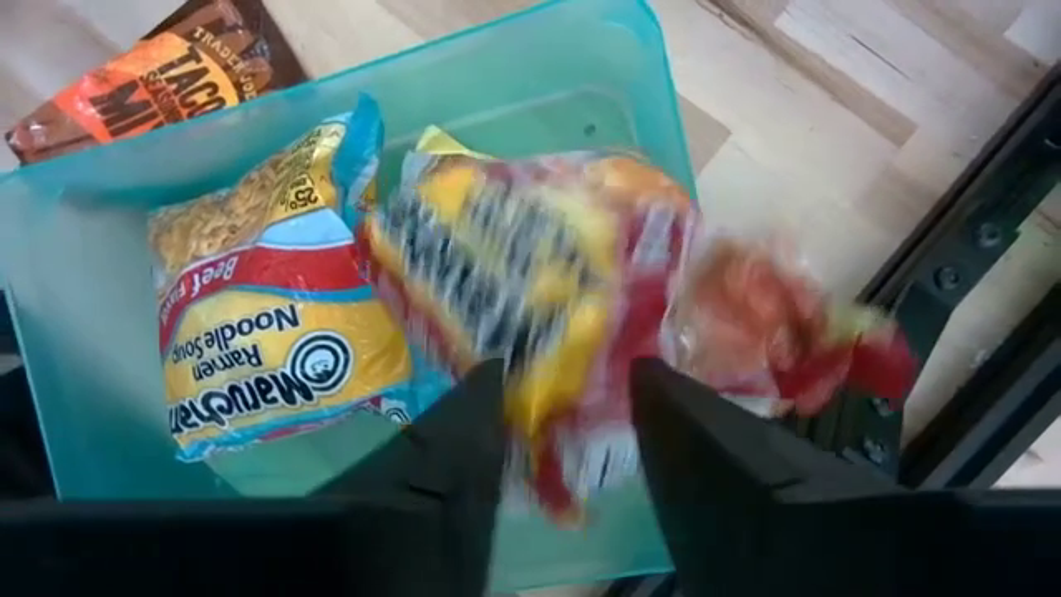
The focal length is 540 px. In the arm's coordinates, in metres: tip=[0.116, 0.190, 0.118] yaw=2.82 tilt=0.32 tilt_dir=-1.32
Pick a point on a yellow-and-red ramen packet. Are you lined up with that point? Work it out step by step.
Yellow-and-red ramen packet: pixel (264, 332)
Where the gripper would land: (582, 382)
Offset right in the picture ≈ -0.116 m
Offset up in the picture ≈ -0.002 m
Picture right, in the arm's axes = (cos(yaw), sin(yaw)) = (cos(2.82), sin(2.82)) = (-0.949, 0.316)
Picture up, in the arm's axes = (-sin(yaw), cos(yaw)) = (-0.316, -0.949)
Move = offset right * picture right + offset up * picture up = -0.116 * (-0.949, 0.316) + (-0.002) * (-0.316, -0.949) = (0.111, -0.035) m
Goal = tip + move = (0.116, 0.190) + (0.111, -0.035) = (0.227, 0.155) m
Distance to move = sqrt(0.111^2 + (-0.035)^2) = 0.116 m
Lined up (within 0.02 m)? 0.116 >= 0.02, so no
